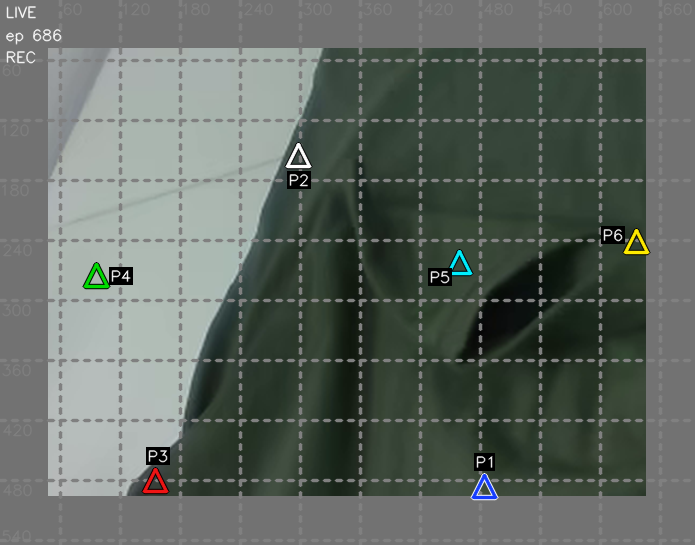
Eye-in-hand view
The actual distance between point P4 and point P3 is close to 0.260 meters.
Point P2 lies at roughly 0.684 meters from the camera.
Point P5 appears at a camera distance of 0.530 meters.
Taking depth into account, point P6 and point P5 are 0.092 meters apart.
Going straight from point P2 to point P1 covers 0.279 meters.
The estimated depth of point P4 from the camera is 0.842 meters.
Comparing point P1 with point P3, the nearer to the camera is point P1.
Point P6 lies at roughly 0.458 meters from the camera.
